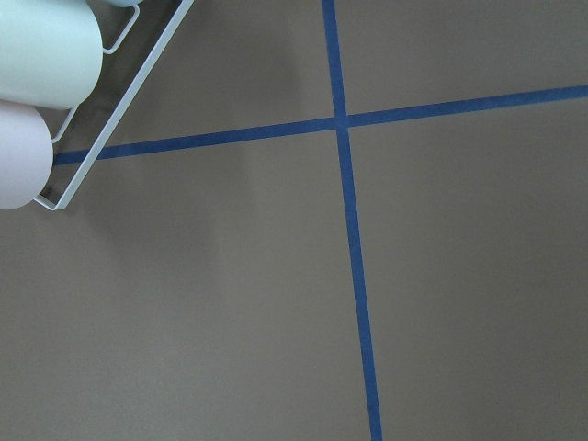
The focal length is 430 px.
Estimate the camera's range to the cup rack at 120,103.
35.2 cm
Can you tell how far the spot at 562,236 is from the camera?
35.2 cm
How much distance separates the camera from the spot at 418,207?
35.4 cm
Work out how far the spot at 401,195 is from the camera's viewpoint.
35.4 cm
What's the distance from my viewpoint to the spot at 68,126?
35.8 cm
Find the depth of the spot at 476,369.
36.4 cm
